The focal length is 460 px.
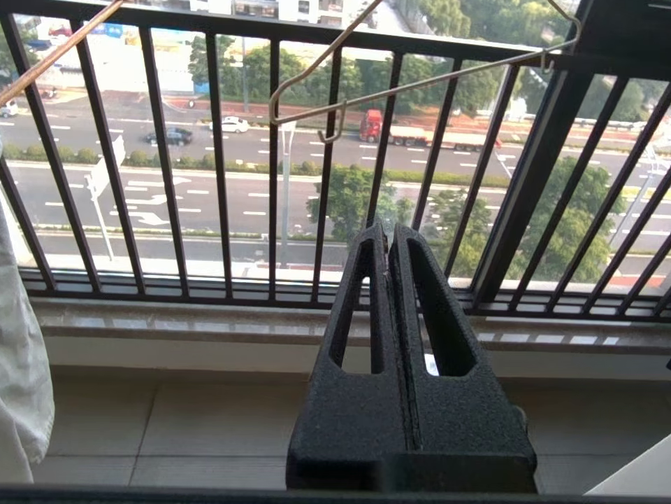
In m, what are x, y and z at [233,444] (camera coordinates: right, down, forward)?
(-0.328, 0.623, 1.458)

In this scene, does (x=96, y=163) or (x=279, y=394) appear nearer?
(x=96, y=163)

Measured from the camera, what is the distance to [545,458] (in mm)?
1448

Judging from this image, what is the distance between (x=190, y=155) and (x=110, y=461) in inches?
38.71

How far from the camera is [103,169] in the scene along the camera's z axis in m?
1.15

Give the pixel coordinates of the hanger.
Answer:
(423, 82)

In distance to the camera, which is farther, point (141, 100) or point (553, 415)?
point (553, 415)

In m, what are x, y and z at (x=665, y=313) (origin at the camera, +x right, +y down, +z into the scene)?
(1.168, 0.217, 1.553)

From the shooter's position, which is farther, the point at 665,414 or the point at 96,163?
the point at 665,414

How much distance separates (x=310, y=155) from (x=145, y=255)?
600 millimetres

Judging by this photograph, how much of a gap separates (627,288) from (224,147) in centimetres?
142.2

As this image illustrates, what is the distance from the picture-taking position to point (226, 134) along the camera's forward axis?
1.09 metres

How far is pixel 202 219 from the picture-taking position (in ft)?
4.16

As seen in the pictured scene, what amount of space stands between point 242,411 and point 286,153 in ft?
2.97

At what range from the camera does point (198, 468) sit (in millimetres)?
1396

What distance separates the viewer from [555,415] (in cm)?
157.9

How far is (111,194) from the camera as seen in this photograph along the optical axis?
3.955 ft

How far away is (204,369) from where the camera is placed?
1513 millimetres
